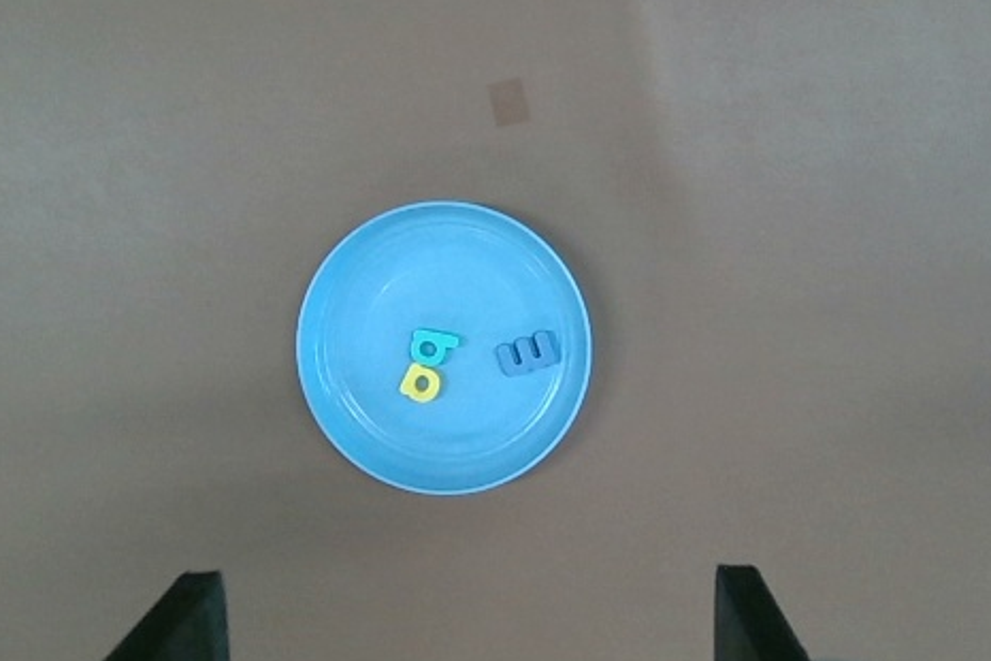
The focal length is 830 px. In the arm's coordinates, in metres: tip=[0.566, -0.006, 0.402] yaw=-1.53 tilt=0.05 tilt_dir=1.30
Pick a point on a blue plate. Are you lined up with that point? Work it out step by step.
Blue plate: pixel (431, 412)
Where the gripper would land: (538, 318)
Error right in the picture ≈ -0.076 m
Error up in the picture ≈ -0.064 m
Picture right, in the arm's axes = (cos(yaw), sin(yaw)) = (cos(-1.53), sin(-1.53)) = (0.041, -0.999)
Picture up, in the arm's axes = (-sin(yaw), cos(yaw)) = (0.999, 0.041)
Move = error right · picture right + error up · picture up = -0.076 · (0.041, -0.999) + (-0.064) · (0.999, 0.041) = (-0.067, 0.073) m
Target = tip + move = (0.566, -0.006) + (-0.067, 0.073) = (0.499, 0.067) m
Length of the move = √((-0.067)² + 0.073²) = 0.099 m
Lined up (within 0.02 m)? 0.099 ≥ 0.02, so no
